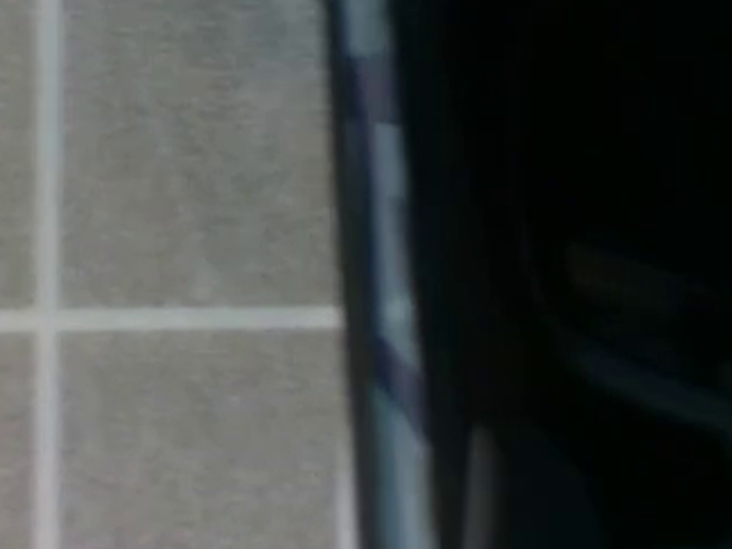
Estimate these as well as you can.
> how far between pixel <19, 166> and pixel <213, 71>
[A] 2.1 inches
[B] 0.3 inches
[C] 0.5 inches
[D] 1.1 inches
[D]
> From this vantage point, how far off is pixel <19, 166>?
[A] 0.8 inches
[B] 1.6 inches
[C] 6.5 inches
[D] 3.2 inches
[C]
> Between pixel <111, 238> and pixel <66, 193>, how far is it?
0.3 inches
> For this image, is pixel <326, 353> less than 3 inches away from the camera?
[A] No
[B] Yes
[A]
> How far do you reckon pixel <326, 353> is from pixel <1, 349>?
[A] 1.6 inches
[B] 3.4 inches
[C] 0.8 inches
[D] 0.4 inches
[A]
